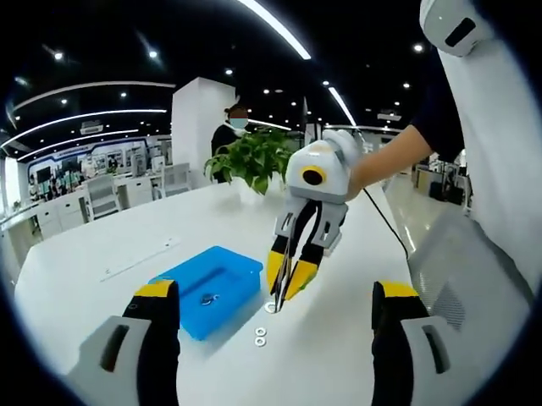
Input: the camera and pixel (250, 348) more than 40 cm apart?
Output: no
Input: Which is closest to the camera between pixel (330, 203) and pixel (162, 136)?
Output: pixel (330, 203)
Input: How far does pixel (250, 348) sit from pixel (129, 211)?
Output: 89.8 cm
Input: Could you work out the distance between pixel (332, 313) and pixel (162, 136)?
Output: 677.7 cm
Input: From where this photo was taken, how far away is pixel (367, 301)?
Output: 24.3 cm
